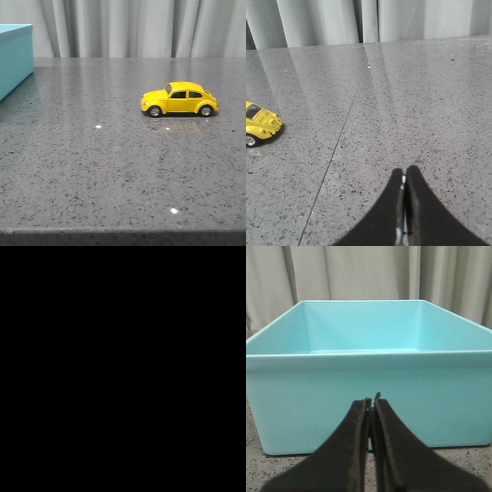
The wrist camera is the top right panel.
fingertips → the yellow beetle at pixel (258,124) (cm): 22.1
